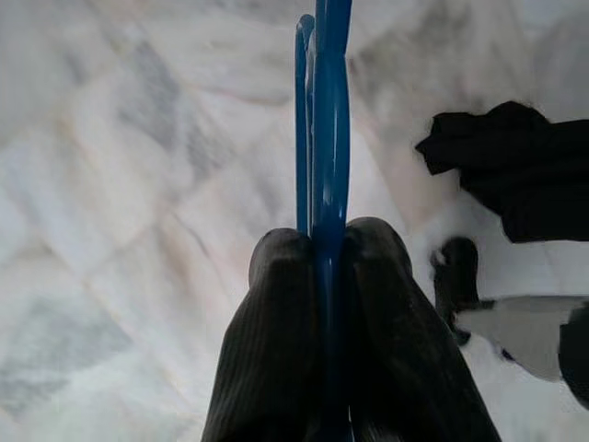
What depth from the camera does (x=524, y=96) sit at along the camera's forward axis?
67.5 centimetres

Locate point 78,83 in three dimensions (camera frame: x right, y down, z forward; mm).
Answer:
(-382, -241, 650)

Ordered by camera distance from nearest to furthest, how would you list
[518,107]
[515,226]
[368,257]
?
[368,257]
[515,226]
[518,107]

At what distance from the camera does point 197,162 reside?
65.3 cm

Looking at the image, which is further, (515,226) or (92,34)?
(92,34)

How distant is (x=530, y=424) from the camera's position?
68.4cm

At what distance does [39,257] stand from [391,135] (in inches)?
25.62

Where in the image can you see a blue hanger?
(324, 119)

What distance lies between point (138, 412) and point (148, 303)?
0.191 meters

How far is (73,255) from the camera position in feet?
2.126

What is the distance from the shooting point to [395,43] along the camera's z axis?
0.664 m

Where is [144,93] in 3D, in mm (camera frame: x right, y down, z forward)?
(-268, -223, 651)

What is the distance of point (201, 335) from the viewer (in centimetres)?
65.3

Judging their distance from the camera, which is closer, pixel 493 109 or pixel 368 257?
pixel 368 257

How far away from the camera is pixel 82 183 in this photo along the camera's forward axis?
2.129 feet

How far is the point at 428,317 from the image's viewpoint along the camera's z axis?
2.44 inches

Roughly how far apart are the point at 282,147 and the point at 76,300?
17.56 inches

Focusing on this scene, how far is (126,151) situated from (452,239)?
0.594 metres
